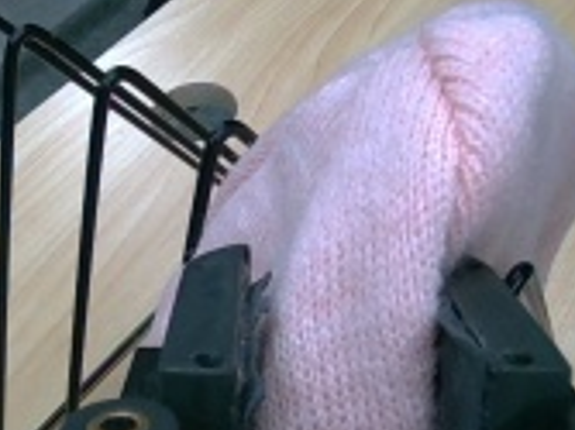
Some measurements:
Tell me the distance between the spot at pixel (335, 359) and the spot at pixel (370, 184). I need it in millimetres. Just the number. 22
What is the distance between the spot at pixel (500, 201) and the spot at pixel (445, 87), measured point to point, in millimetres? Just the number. 16
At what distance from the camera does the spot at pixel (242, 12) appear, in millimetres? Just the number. 480
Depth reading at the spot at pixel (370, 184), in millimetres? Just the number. 93
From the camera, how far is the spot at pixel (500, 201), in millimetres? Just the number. 98
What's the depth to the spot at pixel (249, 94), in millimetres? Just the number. 429
